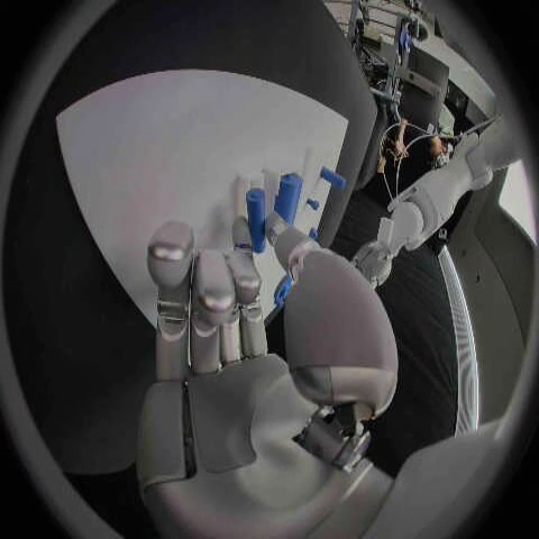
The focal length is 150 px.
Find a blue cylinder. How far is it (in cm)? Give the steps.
Position in the image: (286, 201)
Opposite edges: (277, 195), (298, 200)
Size in pixels = sqrt((298 - 277)^2 + (200 - 195)^2) = 22 px
Actual size: about 2.2 cm
Depth = focal length * actual size / size in pixels = 150 * 2.2 / 22 = 15.0 cm
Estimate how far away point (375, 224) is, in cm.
162.4
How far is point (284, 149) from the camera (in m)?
0.14
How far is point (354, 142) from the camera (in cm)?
31.4
